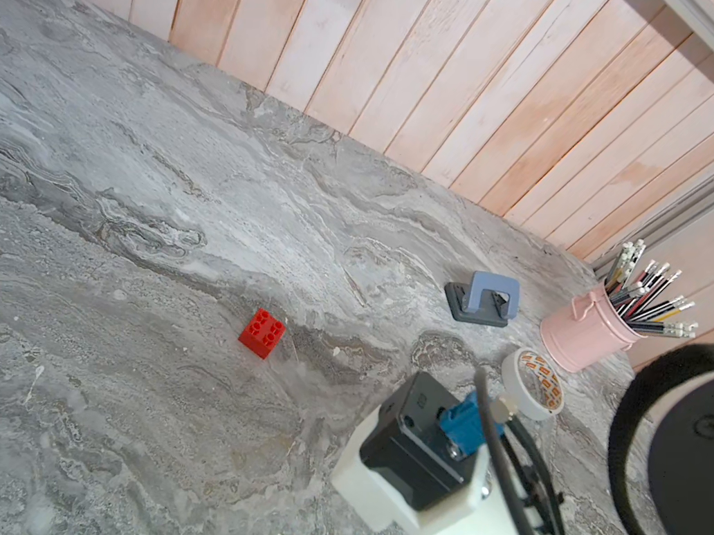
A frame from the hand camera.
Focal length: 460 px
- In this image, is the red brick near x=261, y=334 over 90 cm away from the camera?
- No
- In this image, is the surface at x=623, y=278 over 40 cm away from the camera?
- Yes
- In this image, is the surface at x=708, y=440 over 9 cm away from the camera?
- Yes
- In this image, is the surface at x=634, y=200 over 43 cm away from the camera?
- Yes
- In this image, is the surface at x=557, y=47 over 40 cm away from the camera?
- Yes
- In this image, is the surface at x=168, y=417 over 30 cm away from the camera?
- Yes
